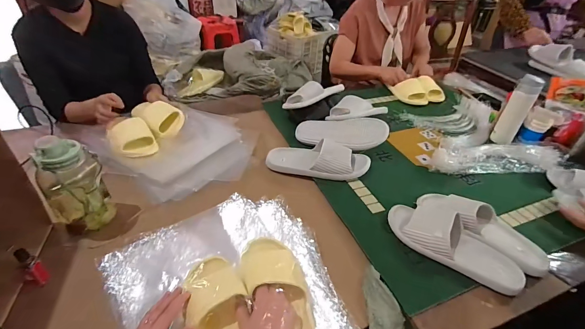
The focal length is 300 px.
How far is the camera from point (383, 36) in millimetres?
1395

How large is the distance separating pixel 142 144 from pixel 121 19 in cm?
53.6

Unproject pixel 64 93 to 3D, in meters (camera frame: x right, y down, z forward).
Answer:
(-0.776, -0.241, 1.034)

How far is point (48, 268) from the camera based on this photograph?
578 mm

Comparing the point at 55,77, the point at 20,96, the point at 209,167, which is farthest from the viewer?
the point at 20,96

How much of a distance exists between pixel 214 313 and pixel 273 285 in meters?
0.102

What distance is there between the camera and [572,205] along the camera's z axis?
0.738m

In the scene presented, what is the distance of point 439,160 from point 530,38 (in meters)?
1.102

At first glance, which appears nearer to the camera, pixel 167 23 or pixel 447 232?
pixel 447 232

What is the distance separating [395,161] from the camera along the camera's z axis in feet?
3.034

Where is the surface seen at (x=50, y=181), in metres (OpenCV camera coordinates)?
(-0.476, 0.033, 0.596)

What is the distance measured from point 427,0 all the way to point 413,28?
0.891 metres

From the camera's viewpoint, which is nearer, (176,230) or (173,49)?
(176,230)

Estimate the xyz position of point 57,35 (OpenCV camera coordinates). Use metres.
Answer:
(-0.758, -0.418, 0.979)

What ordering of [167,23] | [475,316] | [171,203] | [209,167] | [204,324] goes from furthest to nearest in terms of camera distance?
[167,23]
[209,167]
[171,203]
[475,316]
[204,324]

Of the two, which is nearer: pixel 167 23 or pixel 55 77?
pixel 55 77

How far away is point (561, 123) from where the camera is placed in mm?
1045

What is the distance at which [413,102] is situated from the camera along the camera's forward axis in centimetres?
121.9

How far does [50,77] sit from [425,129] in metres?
1.280

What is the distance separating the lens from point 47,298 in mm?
548

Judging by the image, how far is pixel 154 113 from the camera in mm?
927

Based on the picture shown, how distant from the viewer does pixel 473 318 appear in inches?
22.04

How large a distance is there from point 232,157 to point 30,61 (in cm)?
73.2
